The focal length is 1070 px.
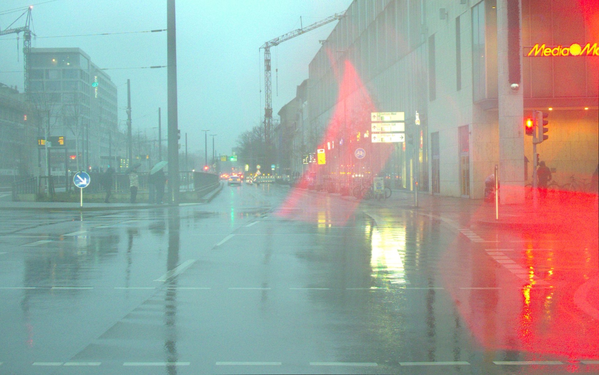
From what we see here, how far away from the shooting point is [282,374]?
786 centimetres

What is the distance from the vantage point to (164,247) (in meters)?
39.7

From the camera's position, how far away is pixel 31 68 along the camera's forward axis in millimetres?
38546

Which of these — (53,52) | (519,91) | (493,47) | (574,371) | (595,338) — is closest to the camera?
(574,371)

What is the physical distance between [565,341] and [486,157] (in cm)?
4209

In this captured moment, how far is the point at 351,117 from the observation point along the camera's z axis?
187 feet

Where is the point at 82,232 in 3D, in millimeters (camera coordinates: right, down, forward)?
(-7897, 1763, 39267)

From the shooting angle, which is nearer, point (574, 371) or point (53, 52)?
point (574, 371)

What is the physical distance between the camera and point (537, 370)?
26.5ft

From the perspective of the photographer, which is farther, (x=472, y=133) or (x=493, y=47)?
(x=472, y=133)

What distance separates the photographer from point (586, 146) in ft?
168

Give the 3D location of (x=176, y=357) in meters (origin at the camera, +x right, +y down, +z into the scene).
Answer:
(-0.95, 1.34, 8.34)

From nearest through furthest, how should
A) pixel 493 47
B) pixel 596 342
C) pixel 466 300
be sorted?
pixel 596 342 < pixel 493 47 < pixel 466 300

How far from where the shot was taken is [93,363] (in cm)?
817

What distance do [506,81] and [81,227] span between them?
20.6 m

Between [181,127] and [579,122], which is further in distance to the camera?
[579,122]

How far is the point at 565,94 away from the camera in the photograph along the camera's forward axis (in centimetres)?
4841

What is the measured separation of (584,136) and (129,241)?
924 inches

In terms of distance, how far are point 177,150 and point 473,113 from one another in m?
15.6

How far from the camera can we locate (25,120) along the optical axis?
127ft

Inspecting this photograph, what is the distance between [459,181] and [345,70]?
836 cm

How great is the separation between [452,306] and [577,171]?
33.6 ft

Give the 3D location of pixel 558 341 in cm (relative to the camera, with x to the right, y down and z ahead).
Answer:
(227, 136, 929)
